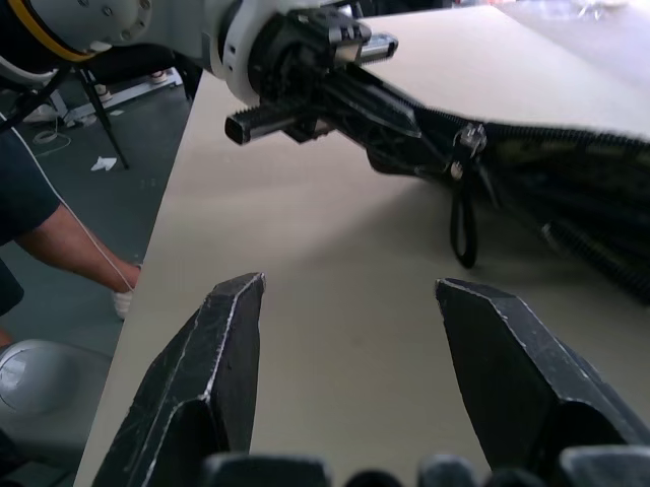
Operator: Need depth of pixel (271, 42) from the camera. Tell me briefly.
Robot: Roughly 0.190m from the viewpoint.
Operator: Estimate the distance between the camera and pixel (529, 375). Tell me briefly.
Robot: Roughly 0.062m from the viewpoint.
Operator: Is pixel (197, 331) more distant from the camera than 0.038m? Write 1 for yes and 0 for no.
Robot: 1
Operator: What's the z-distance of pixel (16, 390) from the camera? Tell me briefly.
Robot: Looks like 0.362m.
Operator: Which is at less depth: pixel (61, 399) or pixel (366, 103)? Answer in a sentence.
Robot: Pixel (366, 103) is nearer.
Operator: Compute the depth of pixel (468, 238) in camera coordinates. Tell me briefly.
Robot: Around 0.191m.
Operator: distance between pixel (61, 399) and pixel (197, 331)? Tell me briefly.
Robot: Estimated: 0.385m.
